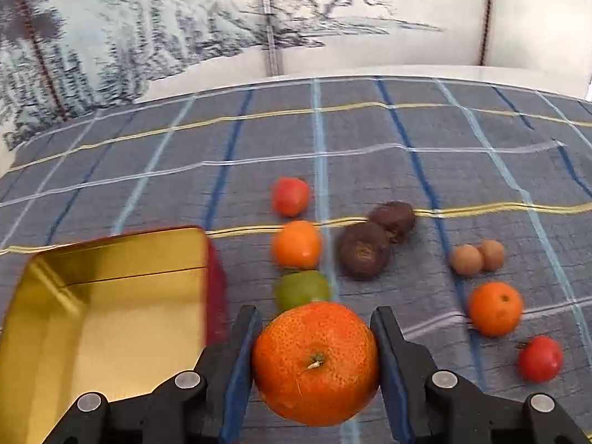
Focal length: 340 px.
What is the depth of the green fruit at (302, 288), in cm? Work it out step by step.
True size ≈ 3.4 cm
Opposite edges: (275, 295), (327, 282)
Size in pixels = √((327 - 275)² + (295 - 282)²) = 54 px
Depth = focal length · true size / size in pixels = 340 · 3.4 / 54 = 21.4 cm
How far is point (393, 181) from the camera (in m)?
0.33
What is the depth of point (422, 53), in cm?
66.2
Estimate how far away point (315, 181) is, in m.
0.33
